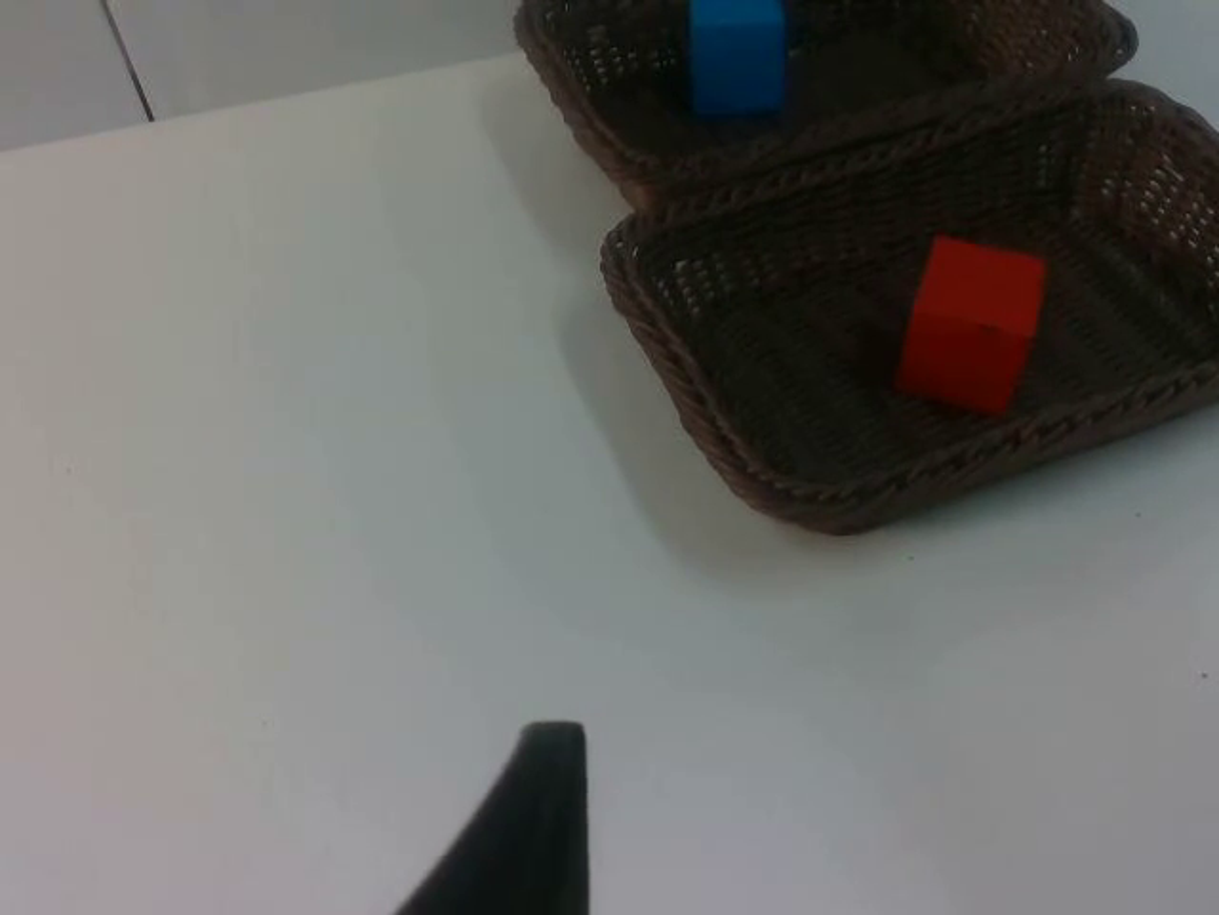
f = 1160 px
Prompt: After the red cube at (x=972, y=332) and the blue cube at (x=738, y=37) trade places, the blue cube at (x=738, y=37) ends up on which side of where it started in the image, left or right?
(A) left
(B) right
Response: B

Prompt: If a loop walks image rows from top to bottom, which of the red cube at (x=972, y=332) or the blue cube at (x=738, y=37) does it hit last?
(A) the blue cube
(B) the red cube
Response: B

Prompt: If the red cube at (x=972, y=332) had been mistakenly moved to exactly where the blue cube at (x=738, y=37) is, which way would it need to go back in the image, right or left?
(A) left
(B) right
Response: B

